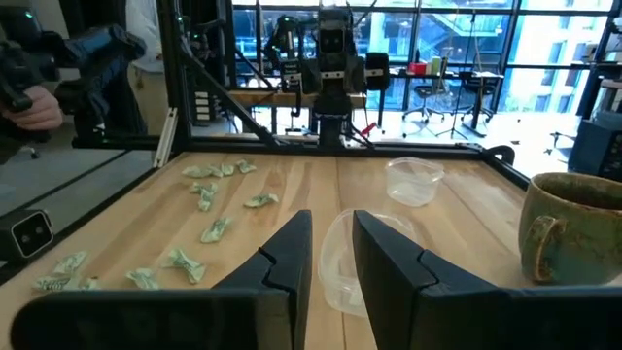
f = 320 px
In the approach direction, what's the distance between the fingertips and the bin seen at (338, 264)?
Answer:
22 cm
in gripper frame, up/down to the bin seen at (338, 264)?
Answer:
down 18 cm
